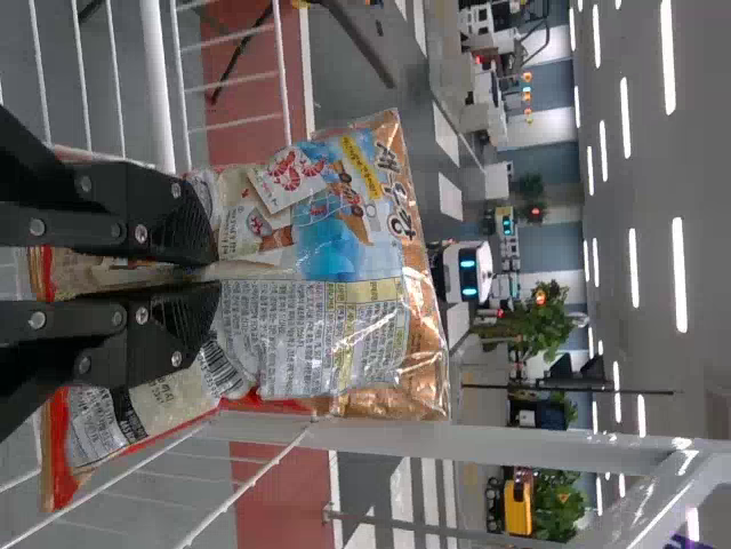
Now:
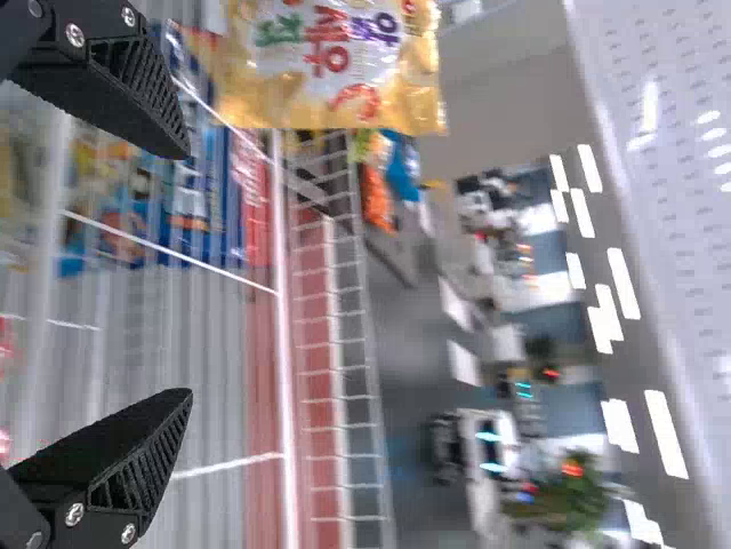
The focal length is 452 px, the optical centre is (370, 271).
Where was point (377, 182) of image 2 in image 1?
out of view
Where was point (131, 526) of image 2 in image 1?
on the gripper
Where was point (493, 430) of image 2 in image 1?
[475, 259]
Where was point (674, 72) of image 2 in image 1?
out of view
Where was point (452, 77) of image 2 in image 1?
out of view
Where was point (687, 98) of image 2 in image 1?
out of view
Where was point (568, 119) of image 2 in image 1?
out of view
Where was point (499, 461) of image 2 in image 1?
[478, 288]
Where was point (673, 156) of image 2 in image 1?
out of view
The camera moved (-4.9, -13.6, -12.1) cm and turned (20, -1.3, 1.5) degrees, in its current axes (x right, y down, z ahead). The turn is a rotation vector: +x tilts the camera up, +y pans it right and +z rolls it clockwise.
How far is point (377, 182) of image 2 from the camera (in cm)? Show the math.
Same point in image 1: out of view, so can't triangulate
Estimated depth ≈ 139.6 cm
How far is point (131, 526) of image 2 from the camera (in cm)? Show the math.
Same point in image 1: it moves with the camera, so can't triangulate
Estimated depth ≈ 11.0 cm
